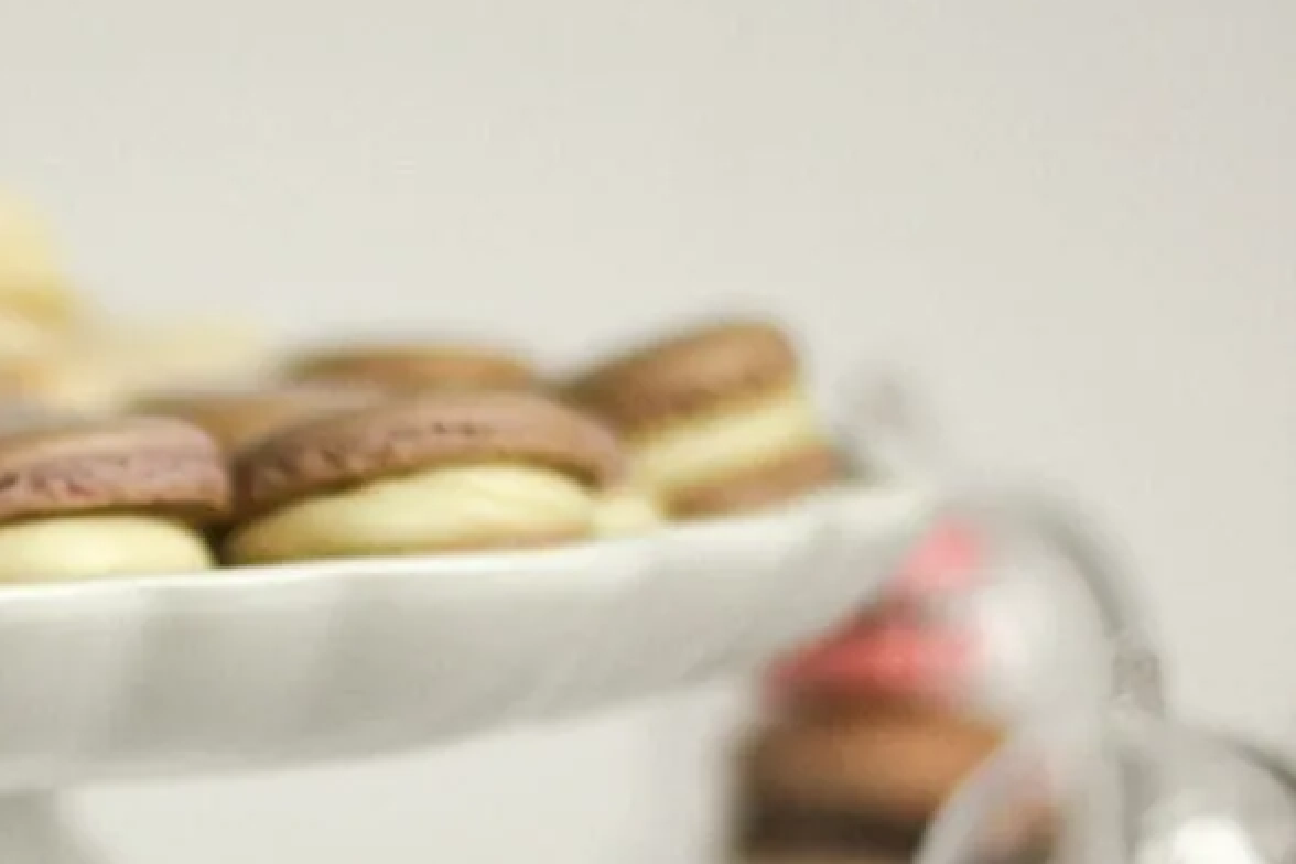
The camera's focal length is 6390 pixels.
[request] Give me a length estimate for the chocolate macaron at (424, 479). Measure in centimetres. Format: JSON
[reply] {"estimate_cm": 4.4}
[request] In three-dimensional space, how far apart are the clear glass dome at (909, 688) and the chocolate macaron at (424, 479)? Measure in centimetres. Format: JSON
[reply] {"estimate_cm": 21.1}
